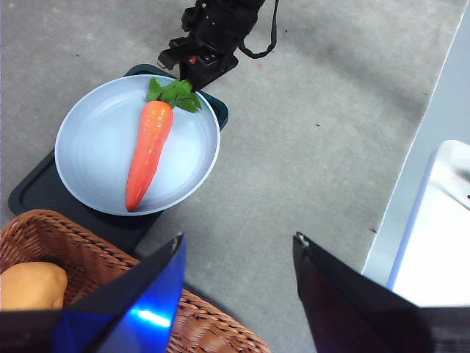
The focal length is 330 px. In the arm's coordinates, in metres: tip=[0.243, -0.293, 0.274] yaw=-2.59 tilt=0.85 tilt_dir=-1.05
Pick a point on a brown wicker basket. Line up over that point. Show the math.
Brown wicker basket: at (40, 234)
Where the gripper would land: (236, 316)
Error right in the picture ≈ -0.203 m
Error up in the picture ≈ 0.075 m
Picture right, in the arm's axes = (cos(yaw), sin(yaw)) = (cos(-2.59), sin(-2.59)) = (-0.852, -0.524)
Picture up, in the arm's axes = (-sin(yaw), cos(yaw)) = (0.524, -0.852)
Move = error right × picture right + error up × picture up = -0.203 × (-0.852, -0.524) + 0.075 × (0.524, -0.852) = (0.212, 0.042) m
New position = tip + move = (0.243, -0.293) + (0.212, 0.042) = (0.455, -0.251) m
Distance to move = √(0.212² + 0.042²) = 0.216 m
Lined up to begin with (within 0.02 m)? 0.216 ≥ 0.02, so no
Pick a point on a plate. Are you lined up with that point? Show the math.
Plate: at (97, 135)
Where the gripper would land: (236, 316)
Error right in the picture ≈ -0.184 m
Error up in the picture ≈ 0.222 m
Picture right, in the arm's axes = (cos(yaw), sin(yaw)) = (cos(-2.59), sin(-2.59)) = (-0.852, -0.524)
Picture up, in the arm's axes = (-sin(yaw), cos(yaw)) = (0.524, -0.852)
Move = error right × picture right + error up × picture up = -0.184 × (-0.852, -0.524) + 0.222 × (0.524, -0.852) = (0.273, -0.093) m
New position = tip + move = (0.243, -0.293) + (0.273, -0.093) = (0.516, -0.386) m
Distance to move = √(0.273² + (-0.093)²) = 0.288 m
Lined up (within 0.02 m)? 0.288 ≥ 0.02, so no
